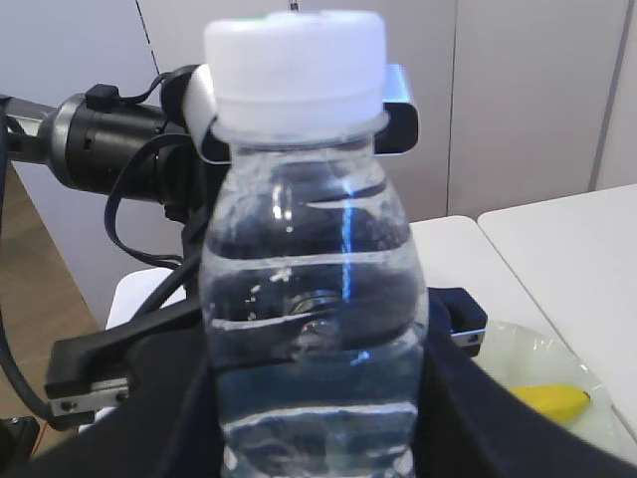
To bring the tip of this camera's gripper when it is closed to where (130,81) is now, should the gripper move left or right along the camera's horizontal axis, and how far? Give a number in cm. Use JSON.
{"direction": "left", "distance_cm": 48.3}

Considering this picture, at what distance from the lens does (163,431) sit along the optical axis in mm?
70

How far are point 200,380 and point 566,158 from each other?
5.440 ft

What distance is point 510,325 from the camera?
59.4 cm

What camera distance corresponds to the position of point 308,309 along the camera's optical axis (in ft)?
0.279

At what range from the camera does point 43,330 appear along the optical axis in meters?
2.021

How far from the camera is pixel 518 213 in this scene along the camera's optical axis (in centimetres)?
86.9

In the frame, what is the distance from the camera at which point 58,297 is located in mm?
2184

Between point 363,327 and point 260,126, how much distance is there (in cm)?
3.9

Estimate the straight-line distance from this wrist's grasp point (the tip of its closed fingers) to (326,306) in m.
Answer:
0.037

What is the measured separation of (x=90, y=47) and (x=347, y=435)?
1.328 m

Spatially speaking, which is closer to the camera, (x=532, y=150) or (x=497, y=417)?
(x=497, y=417)

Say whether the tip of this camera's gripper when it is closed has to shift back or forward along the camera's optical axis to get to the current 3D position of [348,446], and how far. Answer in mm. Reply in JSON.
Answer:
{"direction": "back", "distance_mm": 31}

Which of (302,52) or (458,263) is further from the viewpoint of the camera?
(458,263)

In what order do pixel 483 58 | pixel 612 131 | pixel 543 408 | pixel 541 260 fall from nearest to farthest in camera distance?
pixel 543 408 → pixel 541 260 → pixel 483 58 → pixel 612 131

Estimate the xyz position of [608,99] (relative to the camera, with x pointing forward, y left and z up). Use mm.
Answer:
(1417, -828, 349)

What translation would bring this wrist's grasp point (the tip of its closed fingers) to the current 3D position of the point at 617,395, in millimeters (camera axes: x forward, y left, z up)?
(438, -338, -174)

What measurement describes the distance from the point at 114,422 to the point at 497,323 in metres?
0.585

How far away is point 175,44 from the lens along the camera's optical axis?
3.965 feet

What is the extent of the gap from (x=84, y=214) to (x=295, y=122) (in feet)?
5.299

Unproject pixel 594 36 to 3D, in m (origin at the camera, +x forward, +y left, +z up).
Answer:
(1.311, -0.729, 0.490)

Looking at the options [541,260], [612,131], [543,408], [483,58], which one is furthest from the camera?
[612,131]

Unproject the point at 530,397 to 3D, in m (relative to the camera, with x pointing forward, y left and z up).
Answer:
(0.524, -0.223, -0.189)

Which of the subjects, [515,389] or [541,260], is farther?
[541,260]

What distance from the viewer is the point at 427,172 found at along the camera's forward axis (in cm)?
152.9

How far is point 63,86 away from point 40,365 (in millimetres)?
1145

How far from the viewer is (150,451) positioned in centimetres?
6.5
